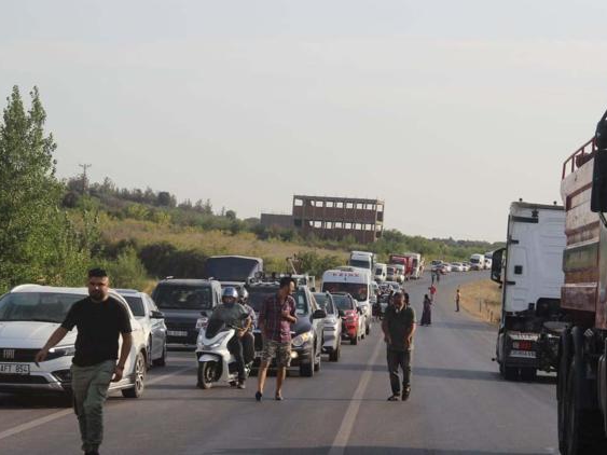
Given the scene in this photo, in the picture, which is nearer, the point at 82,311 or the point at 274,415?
the point at 82,311

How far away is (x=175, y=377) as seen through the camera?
23.5 m

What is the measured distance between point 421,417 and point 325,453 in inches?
177

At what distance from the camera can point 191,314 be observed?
3304 centimetres

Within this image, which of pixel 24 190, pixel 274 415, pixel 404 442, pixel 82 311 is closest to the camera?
pixel 82 311

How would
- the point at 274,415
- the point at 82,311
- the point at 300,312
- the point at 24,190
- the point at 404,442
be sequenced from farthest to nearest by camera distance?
the point at 24,190 → the point at 300,312 → the point at 274,415 → the point at 404,442 → the point at 82,311

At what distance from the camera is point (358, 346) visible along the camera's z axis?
1601 inches

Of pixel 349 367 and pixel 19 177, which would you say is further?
pixel 19 177

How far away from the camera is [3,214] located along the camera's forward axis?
140 feet

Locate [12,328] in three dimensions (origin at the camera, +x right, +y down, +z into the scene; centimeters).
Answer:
(-386, 134, 1715)

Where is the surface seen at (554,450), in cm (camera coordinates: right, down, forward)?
(276, 244, 1406)

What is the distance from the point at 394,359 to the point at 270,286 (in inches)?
304

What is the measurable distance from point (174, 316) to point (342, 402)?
14.3m

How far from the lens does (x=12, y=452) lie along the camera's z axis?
12362 millimetres

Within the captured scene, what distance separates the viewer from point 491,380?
2678 centimetres

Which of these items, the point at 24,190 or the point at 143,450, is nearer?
the point at 143,450

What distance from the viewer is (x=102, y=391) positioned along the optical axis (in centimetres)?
1121

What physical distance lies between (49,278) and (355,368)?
68.4 ft

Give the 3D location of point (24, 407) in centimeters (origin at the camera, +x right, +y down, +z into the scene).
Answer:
(-368, 236, 1702)

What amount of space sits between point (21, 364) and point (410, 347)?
6492 millimetres

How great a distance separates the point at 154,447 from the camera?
515 inches

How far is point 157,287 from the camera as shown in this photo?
33592mm

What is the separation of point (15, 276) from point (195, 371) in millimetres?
17729
